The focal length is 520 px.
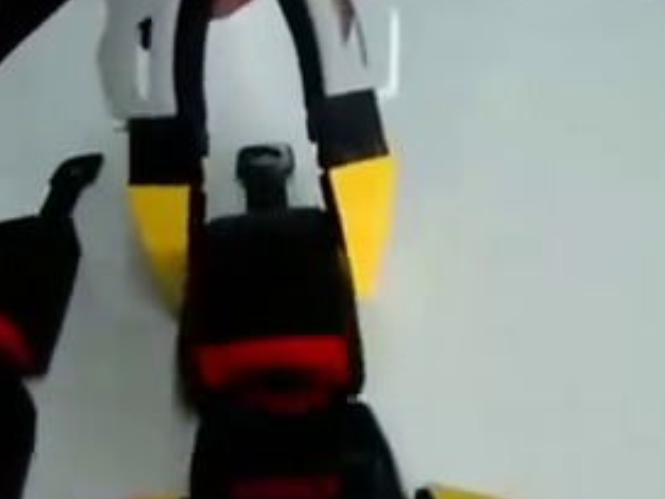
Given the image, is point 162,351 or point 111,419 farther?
point 162,351

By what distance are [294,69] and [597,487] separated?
1.089 ft

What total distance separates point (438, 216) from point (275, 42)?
28.0 cm

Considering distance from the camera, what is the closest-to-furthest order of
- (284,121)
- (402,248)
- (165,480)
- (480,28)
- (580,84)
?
1. (165,480)
2. (402,248)
3. (284,121)
4. (580,84)
5. (480,28)

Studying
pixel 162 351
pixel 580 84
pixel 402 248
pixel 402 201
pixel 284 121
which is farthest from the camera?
pixel 580 84

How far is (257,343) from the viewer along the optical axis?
130 mm

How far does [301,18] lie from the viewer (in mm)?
150

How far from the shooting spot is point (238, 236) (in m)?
0.167

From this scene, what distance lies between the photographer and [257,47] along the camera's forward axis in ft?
1.364

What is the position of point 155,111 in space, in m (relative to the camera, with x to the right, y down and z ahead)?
(-0.055, -0.044, 0.152)

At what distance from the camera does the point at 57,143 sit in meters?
0.297

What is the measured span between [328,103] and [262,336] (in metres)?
0.075

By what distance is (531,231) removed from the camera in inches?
8.40

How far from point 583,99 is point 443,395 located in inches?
10.80

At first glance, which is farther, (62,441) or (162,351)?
(162,351)

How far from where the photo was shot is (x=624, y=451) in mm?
132

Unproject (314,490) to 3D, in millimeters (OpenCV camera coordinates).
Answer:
(-3, 51, 101)

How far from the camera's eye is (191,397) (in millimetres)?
150

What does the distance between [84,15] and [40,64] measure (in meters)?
0.222

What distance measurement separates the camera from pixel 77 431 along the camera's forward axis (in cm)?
14.1

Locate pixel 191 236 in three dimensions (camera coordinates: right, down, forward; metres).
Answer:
(-0.045, -0.004, 0.162)

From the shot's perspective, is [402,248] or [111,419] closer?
[111,419]
